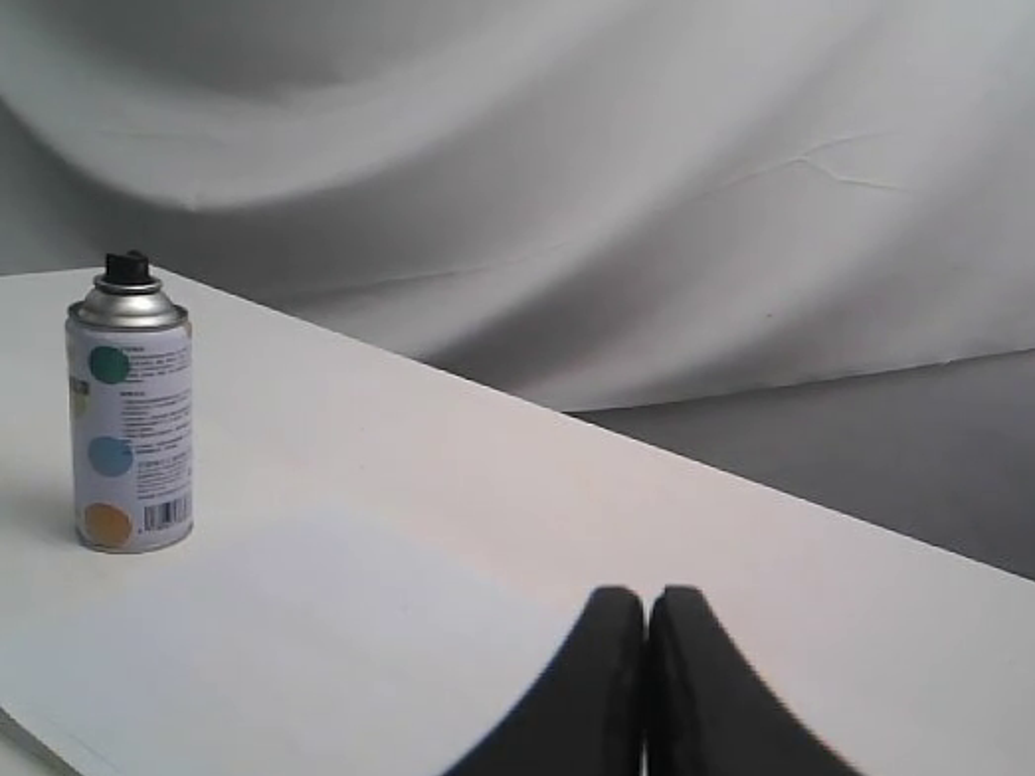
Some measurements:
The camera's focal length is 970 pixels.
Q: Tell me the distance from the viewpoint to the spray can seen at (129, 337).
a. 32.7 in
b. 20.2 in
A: b. 20.2 in
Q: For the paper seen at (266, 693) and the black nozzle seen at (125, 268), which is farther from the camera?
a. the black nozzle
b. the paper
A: a. the black nozzle
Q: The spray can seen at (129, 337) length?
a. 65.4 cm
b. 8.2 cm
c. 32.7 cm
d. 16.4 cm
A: d. 16.4 cm
